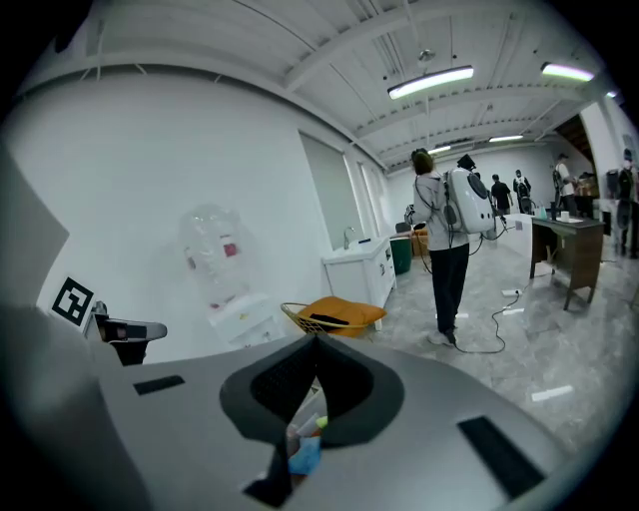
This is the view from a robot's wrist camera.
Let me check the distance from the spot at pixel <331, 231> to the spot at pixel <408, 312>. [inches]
52.5 in
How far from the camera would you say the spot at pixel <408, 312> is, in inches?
57.1 in
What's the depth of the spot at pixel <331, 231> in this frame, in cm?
193.1 cm
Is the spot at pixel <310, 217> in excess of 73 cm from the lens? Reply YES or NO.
YES
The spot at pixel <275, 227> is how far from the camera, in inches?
43.7 in
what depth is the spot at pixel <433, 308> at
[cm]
135.2 cm
